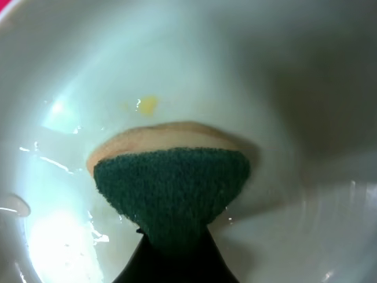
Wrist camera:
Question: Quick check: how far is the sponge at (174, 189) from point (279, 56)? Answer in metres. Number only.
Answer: 0.053

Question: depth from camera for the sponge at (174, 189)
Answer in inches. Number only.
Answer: 3.0

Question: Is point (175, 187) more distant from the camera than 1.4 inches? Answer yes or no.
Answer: yes

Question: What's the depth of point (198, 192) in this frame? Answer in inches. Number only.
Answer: 3.1

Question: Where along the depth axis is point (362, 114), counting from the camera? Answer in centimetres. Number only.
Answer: 9.2

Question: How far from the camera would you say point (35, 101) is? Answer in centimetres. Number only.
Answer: 7.4

